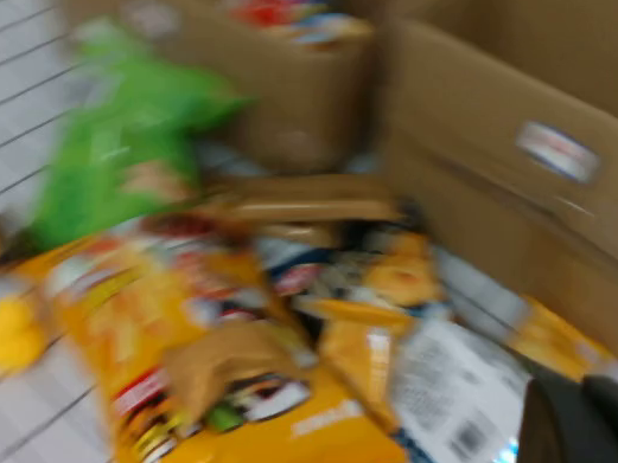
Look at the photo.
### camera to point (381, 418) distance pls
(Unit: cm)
About 45.8 centimetres.

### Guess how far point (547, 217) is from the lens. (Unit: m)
About 0.495 metres.

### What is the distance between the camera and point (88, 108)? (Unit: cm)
About 50.6 centimetres.

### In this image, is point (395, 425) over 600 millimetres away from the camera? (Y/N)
N.

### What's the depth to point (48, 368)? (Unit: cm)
About 48.2 centimetres.

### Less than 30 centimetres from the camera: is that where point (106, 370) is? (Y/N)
N.

